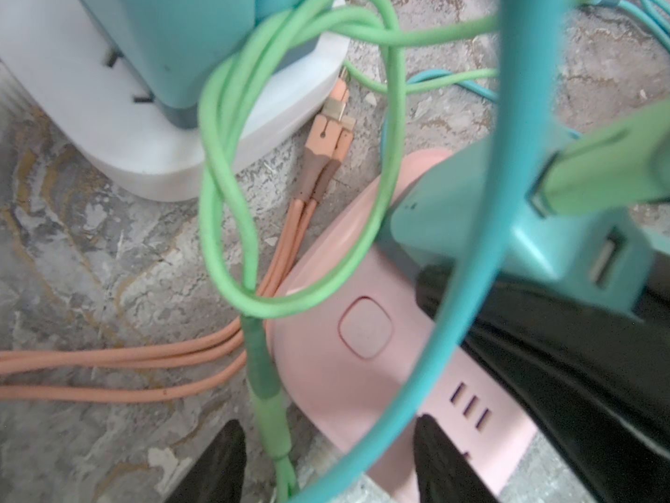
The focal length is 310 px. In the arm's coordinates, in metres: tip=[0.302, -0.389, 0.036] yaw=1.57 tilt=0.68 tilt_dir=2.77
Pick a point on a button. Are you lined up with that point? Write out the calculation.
Button: at (366, 324)
Spot straight below the gripper: (325, 435)
Error right in the image ≈ 0.011 m
Error up in the image ≈ 0.031 m
Image right, in the arm's axes = (cos(yaw), sin(yaw)) = (cos(1.57), sin(1.57)) = (0.001, 1.000)
Image up, in the arm's axes = (-sin(yaw), cos(yaw)) = (-1.000, 0.001)
Move = error right × image right + error up × image up = 0.011 × (0.001, 1.000) + 0.031 × (-1.000, 0.001) = (-0.031, 0.011) m
New position = tip + move = (0.302, -0.389) + (-0.031, 0.011) = (0.271, -0.378) m
Length of the move = √((-0.031)² + 0.011²) = 0.033 m
Lined up (within 0.02 m)? 0.033 ≥ 0.02, so no
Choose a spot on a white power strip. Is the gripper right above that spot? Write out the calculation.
White power strip: at (23, 8)
Spot straight below the gripper: (325, 435)
Error right in the image ≈ -0.082 m
Error up in the image ≈ 0.106 m
Image right, in the arm's axes = (cos(yaw), sin(yaw)) = (cos(1.57), sin(1.57)) = (0.001, 1.000)
Image up, in the arm's axes = (-sin(yaw), cos(yaw)) = (-1.000, 0.001)
Move = error right × image right + error up × image up = -0.082 × (0.001, 1.000) + 0.106 × (-1.000, 0.001) = (-0.106, -0.082) m
New position = tip + move = (0.302, -0.389) + (-0.106, -0.082) = (0.196, -0.471) m
Length of the move = √((-0.106)² + (-0.082)²) = 0.134 m
Lined up (within 0.02 m)? 0.134 ≥ 0.02, so no
